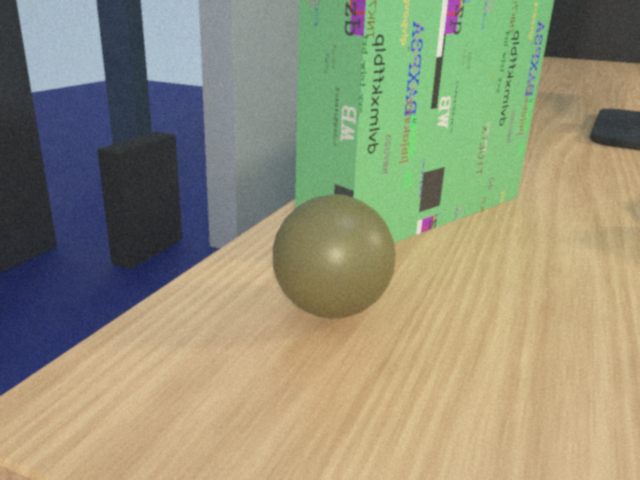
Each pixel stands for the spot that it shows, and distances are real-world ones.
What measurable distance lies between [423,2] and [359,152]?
0.295 feet

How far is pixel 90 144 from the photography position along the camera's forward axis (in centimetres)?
344.8

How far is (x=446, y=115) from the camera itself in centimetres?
36.3

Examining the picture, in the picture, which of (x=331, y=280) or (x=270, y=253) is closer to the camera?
(x=331, y=280)

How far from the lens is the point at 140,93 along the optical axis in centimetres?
286.6

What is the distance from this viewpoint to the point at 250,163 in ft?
6.784

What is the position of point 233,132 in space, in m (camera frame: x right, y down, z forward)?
(-0.295, -0.366, 1.927)

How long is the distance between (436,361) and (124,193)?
1750mm

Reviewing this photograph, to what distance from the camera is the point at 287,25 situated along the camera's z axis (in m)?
2.125

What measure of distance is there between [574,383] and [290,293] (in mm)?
130

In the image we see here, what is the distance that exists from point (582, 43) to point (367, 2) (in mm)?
1548

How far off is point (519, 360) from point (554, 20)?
160.8 centimetres

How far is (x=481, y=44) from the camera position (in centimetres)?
36.3

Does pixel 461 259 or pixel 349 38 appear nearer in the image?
pixel 349 38

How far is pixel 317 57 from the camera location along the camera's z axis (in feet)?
1.059

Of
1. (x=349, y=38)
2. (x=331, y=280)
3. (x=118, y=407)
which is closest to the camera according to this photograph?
(x=118, y=407)

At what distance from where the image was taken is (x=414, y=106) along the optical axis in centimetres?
33.9

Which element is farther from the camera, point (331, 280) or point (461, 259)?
point (461, 259)

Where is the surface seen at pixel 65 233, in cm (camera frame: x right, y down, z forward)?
(-99.7, -2.5, 221.6)

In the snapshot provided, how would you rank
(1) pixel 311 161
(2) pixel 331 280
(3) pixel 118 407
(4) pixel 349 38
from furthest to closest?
(1) pixel 311 161
(4) pixel 349 38
(2) pixel 331 280
(3) pixel 118 407

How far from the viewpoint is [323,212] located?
0.257 metres

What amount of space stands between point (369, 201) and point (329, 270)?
0.331ft

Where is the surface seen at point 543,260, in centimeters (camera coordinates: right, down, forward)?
(14.0, 1.3, 35.5)
